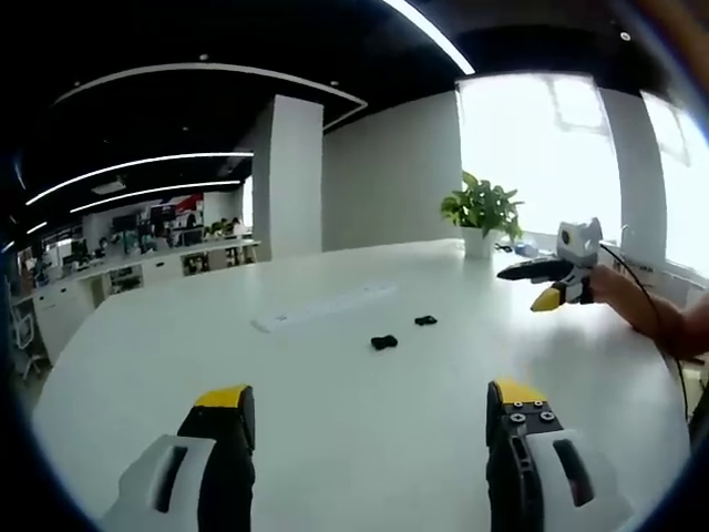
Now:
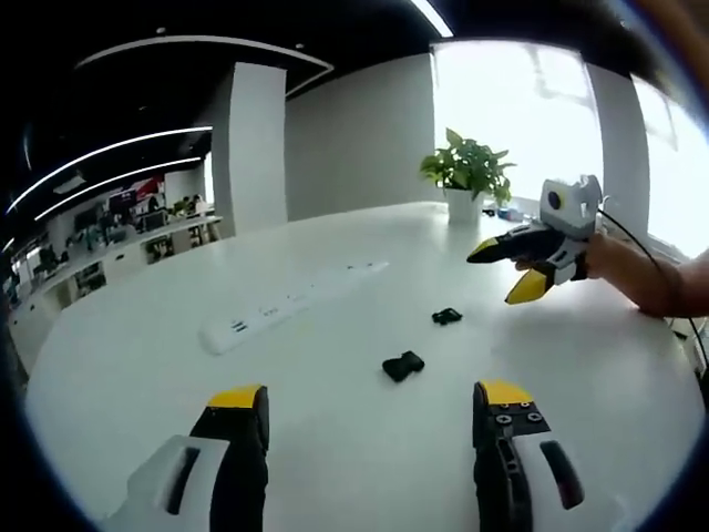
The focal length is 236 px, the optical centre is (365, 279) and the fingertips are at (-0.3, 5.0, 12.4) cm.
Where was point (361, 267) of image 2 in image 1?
[377, 289]
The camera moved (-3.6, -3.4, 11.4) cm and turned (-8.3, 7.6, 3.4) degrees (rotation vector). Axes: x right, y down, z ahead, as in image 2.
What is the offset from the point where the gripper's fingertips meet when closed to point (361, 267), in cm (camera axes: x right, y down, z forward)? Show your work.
Same point in image 1: (377, 289)
Lens distortion: small
Without the rotation = (377, 289) rotated by (8.3, -7.6, -3.4) degrees = (345, 255)
Shift in x = 345 - 361 = -16 px
Pixels from centre = 345 - 365 = -20 px
Depth = (focal length * move right - pixels from centre * move ahead) / shift = (236 * (-3.6) - (-20) * 11.4) / (-16) = (-849.6 - (-228)) / (-16) = -621.6 / (-16) = 38.9 cm
Right of the camera = (x - centre x) * depth / focal length = (361 - 365) * 38.9 / 236 = -0.7 cm
Down from the camera = (y - centre y) * depth / focal length = (267 - 279) * 38.9 / 236 = -2.0 cm
Offset = (right, down, depth) - fingertips = (-0.7, -2.0, 38.9) - (-0.3, 5.0, 12.4) = (-0.4, -7.0, 26.5) cm
Is that point where the fingertips would close? no
